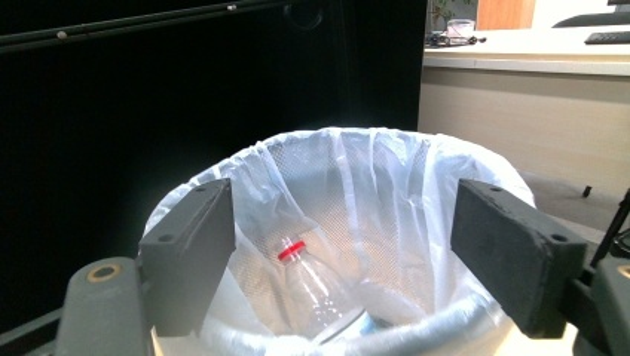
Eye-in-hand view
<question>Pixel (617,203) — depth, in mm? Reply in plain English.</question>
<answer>The camera is 1524 mm from pixel (617,203).</answer>
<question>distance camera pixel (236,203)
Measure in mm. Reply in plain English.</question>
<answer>291 mm, roughly.</answer>
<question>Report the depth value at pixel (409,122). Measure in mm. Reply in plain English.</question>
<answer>Approximately 1376 mm.</answer>
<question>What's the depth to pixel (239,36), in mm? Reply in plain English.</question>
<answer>About 1177 mm from the camera.</answer>
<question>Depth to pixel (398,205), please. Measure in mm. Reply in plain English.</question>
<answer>308 mm.</answer>
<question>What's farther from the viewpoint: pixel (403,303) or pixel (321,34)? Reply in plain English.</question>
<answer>It's pixel (321,34).</answer>
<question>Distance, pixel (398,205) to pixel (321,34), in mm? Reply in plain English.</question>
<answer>Roughly 1272 mm in a straight line.</answer>
